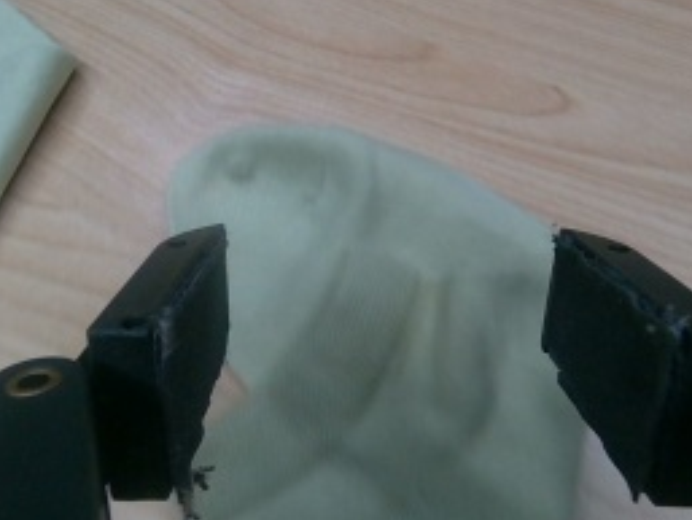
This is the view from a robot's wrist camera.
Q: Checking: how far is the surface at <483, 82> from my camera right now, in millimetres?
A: 167 mm
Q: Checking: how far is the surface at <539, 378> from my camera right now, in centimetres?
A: 10.7 cm
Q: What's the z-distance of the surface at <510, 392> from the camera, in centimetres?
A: 10.5 cm
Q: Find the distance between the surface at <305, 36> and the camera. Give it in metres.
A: 0.177 m
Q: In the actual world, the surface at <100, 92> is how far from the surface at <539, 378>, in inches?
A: 5.7 in
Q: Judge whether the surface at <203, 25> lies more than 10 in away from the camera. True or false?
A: False
